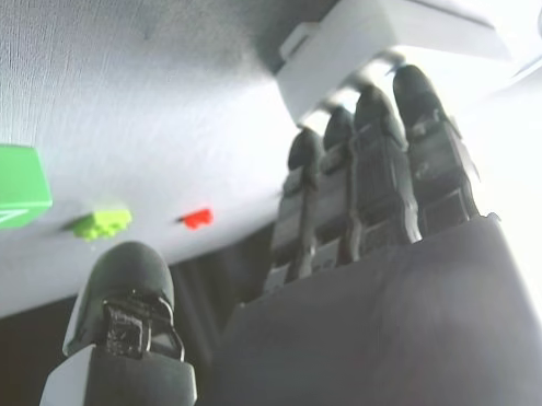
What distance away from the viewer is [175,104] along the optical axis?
7.32 inches

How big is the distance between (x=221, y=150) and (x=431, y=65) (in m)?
0.159

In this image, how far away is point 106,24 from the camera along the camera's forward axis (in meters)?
0.121

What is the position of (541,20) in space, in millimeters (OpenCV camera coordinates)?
(195, -132, 237)

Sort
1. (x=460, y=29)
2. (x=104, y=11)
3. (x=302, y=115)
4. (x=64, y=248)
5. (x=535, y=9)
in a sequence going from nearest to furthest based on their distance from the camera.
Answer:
1. (x=104, y=11)
2. (x=302, y=115)
3. (x=460, y=29)
4. (x=535, y=9)
5. (x=64, y=248)

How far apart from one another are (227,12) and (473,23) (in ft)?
0.577

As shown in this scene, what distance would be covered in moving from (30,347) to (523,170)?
862 millimetres

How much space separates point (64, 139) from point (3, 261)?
0.678ft

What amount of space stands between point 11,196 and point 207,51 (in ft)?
0.326

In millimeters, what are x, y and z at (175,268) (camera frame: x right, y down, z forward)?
(-224, 156, 868)

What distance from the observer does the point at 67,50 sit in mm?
125

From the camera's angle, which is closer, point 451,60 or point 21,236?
point 451,60

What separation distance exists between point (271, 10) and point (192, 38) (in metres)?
0.034

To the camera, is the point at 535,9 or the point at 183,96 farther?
the point at 535,9

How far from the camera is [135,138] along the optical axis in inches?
8.00

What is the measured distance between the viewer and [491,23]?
0.247 metres

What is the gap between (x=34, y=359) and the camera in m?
0.626

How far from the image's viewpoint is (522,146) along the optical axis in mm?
522

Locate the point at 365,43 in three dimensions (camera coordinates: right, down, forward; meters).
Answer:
(0.041, -0.069, 0.150)

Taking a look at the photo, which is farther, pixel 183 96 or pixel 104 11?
pixel 183 96

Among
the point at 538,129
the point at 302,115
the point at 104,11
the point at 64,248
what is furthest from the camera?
the point at 538,129

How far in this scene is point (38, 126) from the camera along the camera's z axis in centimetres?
15.8

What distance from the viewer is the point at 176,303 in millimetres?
830
